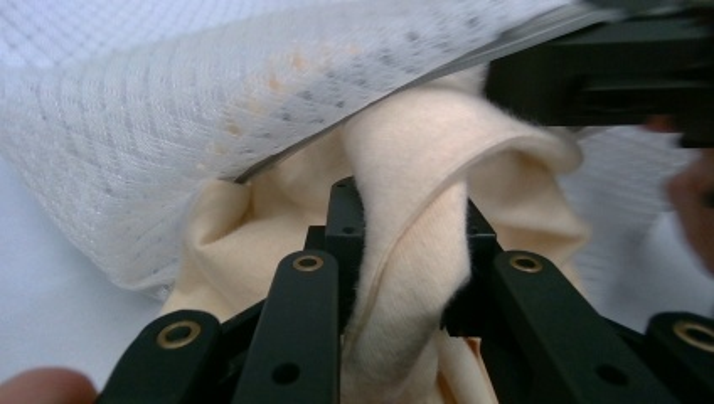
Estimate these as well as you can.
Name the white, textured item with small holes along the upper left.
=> A white mesh bag or fabric
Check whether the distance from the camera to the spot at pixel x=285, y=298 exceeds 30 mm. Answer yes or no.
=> yes
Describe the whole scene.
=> A black gripper holds a bunched piece of soft, cream-coloured fabric in the middle of the view. White mesh material with a zipper-like edge lies across the top, and another black device reaches in from the upper right. Blurred fingertips show at the sides, over a pale surface.
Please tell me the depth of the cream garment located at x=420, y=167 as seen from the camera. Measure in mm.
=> 82 mm or so.
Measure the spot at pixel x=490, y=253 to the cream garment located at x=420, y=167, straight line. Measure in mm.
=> Close to 25 mm.
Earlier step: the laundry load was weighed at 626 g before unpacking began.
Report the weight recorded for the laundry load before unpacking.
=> 626 g
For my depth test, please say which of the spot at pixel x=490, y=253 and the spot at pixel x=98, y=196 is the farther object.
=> The spot at pixel x=98, y=196 is further.
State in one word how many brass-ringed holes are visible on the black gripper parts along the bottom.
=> Four
